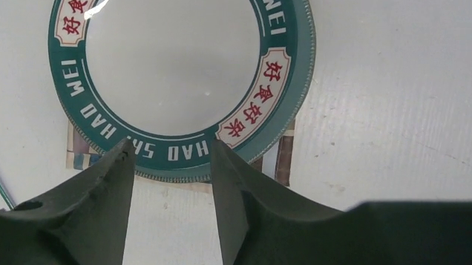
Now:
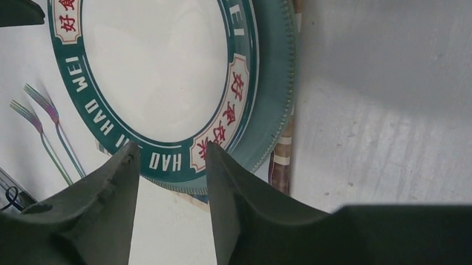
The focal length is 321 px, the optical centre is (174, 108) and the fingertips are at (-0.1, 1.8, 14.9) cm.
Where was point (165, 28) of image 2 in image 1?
[195, 32]
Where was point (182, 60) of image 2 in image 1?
[211, 57]
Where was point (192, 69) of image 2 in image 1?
[221, 64]
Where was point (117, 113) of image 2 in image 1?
[120, 117]
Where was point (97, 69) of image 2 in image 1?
[98, 73]
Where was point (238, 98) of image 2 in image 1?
[275, 79]
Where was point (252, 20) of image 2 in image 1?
[294, 21]
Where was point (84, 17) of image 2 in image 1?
[92, 21]
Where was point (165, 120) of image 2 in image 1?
[182, 114]
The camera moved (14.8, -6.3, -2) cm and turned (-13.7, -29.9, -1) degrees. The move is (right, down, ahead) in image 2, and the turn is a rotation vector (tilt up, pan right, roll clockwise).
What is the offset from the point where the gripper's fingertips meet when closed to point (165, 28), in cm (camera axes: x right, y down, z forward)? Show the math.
Same point in image 1: (195, 32)
Lens distortion: small
With the camera's turn undone = (195, 32) rotated by (13.7, 29.9, 1) degrees = (405, -82)
Parallax in x = 405 - 165 = 240 px
Pixels from centre = 405 - 174 = 231 px
Depth = (focal length * move right - pixels from centre * move ahead) / parallax = (321 * 14.8 - 231 * (-2)) / 240 = (4750.8 - (-462)) / 240 = 5212.8 / 240 = 21.7 cm
Right of the camera = (x - centre x) * depth / focal length = (165 - 174) * 21.7 / 321 = -0.6 cm
Down from the camera = (y - centre y) * depth / focal length = (28 - 108) * 21.7 / 321 = -5.4 cm
From the fingertips = (right, down, depth) - fingertips = (-0.6, -5.4, 21.7) - (-0.1, 1.8, 14.9) = (-0.5, -7.2, 6.8) cm
Would the fingertips close on that exact spot? no
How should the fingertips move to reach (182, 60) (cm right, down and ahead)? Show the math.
Same point in image 1: (211, 57)
Lens distortion: small
With the camera's turn undone = (211, 57) rotated by (13.7, 29.9, 1) degrees = (427, -50)
Parallax in x = 427 - 182 = 245 px
Pixels from centre = 427 - 174 = 253 px
Depth = (focal length * move right - pixels from centre * move ahead) / parallax = (321 * 14.8 - 253 * (-2)) / 245 = (4750.8 - (-506)) / 245 = 5256.8 / 245 = 21.5 cm
Right of the camera = (x - centre x) * depth / focal length = (182 - 174) * 21.5 / 321 = 0.5 cm
Down from the camera = (y - centre y) * depth / focal length = (60 - 108) * 21.5 / 321 = -3.2 cm
From the fingertips = (right, down, depth) - fingertips = (0.5, -3.2, 21.5) - (-0.1, 1.8, 14.9) = (0.6, -5.0, 6.6) cm
Would the fingertips close on that exact spot? no
